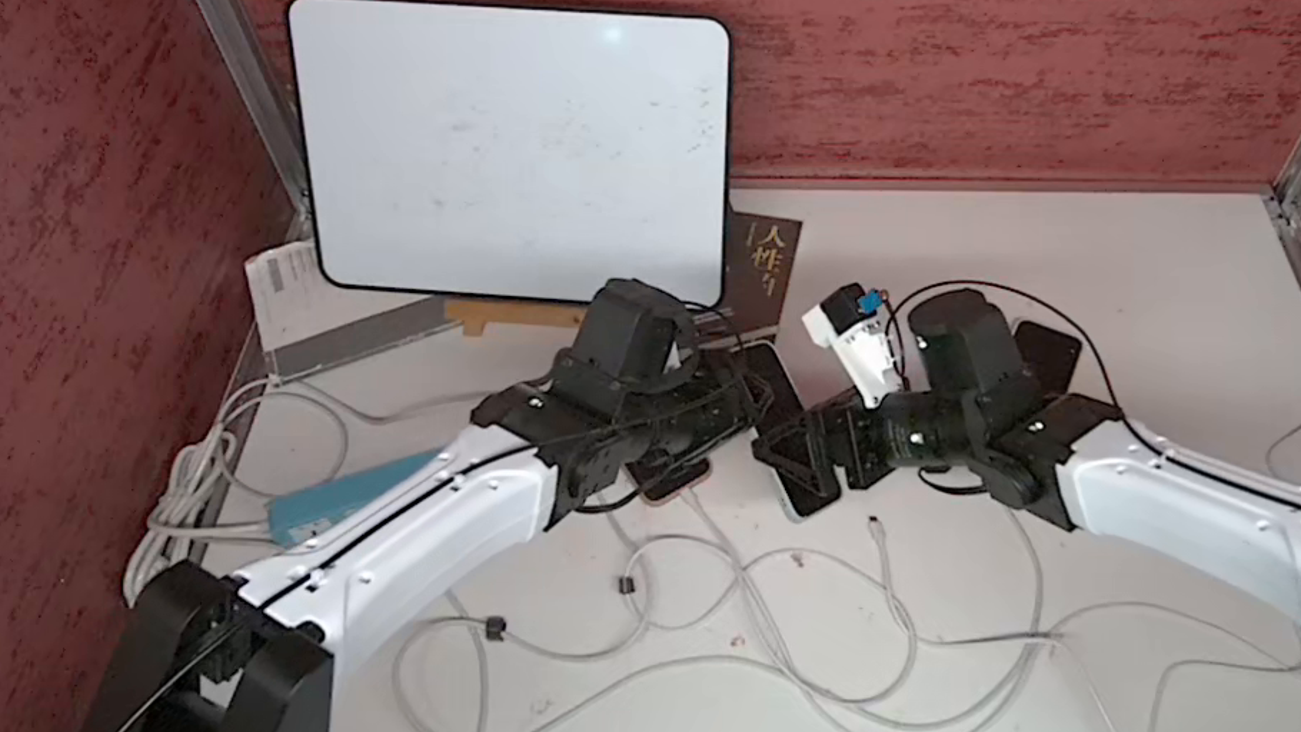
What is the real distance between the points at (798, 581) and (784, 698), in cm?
10.4
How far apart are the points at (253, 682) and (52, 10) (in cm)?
65.6
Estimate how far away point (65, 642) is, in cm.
84.9
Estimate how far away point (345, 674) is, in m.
0.47
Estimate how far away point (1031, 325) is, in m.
1.11
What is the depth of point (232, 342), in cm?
112.5
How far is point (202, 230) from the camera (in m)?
1.05
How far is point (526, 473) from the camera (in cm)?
58.1
